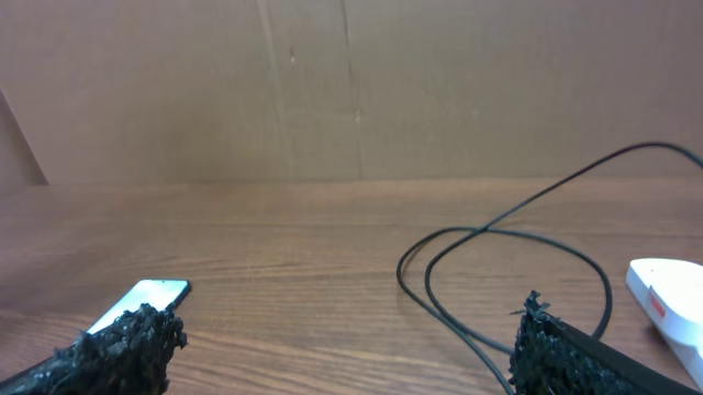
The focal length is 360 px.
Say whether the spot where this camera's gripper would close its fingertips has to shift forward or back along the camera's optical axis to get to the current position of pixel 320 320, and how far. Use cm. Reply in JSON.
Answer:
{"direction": "forward", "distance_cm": 26.1}

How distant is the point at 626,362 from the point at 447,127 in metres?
0.553

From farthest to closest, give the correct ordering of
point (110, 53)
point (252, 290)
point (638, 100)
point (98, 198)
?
point (98, 198)
point (110, 53)
point (638, 100)
point (252, 290)

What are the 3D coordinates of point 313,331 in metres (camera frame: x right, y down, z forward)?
(-0.034, 0.132, 0.344)

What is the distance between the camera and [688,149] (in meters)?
0.512

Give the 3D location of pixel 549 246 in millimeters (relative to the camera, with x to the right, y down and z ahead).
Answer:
(235, 59, 414)

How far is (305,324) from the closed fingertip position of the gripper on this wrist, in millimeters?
279

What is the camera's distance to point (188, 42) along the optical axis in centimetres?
63.9

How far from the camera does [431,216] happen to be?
0.509 metres

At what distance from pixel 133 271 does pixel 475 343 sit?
440 mm

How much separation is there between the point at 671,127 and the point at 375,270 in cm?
47.8

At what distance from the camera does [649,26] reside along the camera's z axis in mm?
465

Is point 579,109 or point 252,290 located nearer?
point 252,290

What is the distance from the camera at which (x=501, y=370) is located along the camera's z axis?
281mm

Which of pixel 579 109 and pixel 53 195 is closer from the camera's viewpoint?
pixel 579 109

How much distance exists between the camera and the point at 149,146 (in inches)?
29.94

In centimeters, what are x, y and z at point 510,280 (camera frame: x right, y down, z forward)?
(16.9, 8.8, 37.2)

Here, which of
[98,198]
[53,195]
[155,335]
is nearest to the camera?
[155,335]

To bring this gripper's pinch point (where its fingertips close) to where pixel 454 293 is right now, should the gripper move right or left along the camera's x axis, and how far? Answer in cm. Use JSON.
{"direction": "right", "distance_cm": 10.9}

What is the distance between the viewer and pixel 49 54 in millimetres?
727

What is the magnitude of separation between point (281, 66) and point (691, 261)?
0.605 meters

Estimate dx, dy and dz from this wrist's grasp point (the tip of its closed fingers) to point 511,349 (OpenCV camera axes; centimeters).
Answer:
(13.6, 9.4, 20.1)

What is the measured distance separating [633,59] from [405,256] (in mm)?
417

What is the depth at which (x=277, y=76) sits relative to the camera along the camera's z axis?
62.4 cm

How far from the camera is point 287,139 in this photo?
0.670 meters

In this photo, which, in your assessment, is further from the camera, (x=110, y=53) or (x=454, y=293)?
(x=110, y=53)

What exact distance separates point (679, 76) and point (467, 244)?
1.236 ft
